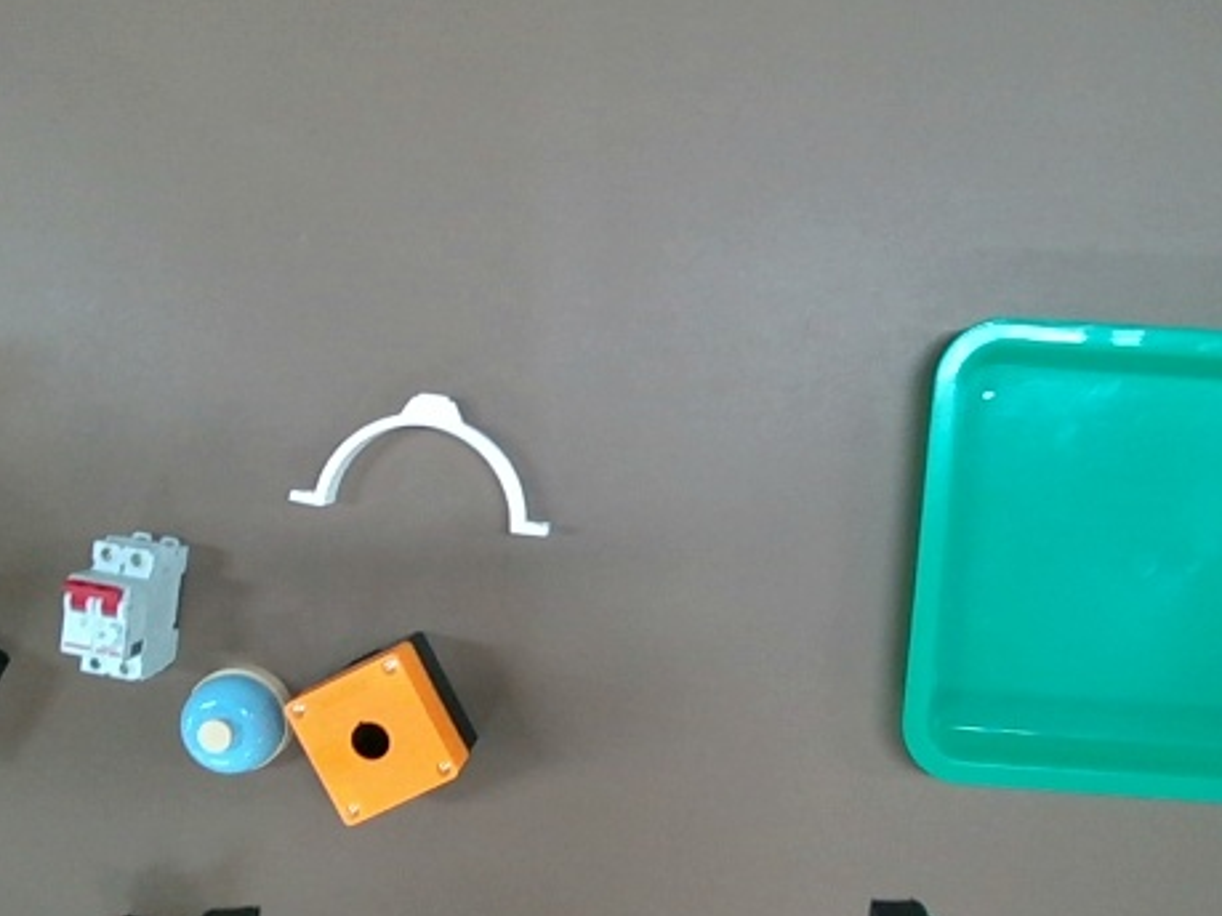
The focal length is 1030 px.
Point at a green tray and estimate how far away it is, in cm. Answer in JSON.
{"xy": [1199, 555], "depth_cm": 59.5}
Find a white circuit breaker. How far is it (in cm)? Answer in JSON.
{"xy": [123, 603], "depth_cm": 56.1}
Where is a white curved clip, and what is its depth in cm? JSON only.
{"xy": [435, 411], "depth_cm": 59.3}
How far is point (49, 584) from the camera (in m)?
0.632
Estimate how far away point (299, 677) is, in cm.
63.2
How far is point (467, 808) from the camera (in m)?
0.638
